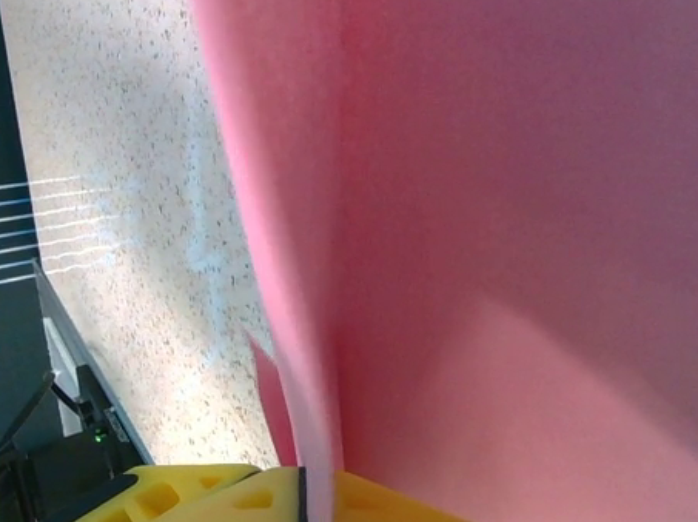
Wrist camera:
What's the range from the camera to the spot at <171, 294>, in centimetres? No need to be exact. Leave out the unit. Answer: 29
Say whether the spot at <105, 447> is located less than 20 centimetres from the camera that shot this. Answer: No
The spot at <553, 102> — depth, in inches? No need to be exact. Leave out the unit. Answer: 4
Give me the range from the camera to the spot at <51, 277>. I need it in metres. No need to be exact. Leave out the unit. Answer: 0.59
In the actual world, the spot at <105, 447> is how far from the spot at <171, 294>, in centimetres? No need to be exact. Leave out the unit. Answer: 22
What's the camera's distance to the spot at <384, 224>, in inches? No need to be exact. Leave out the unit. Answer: 5
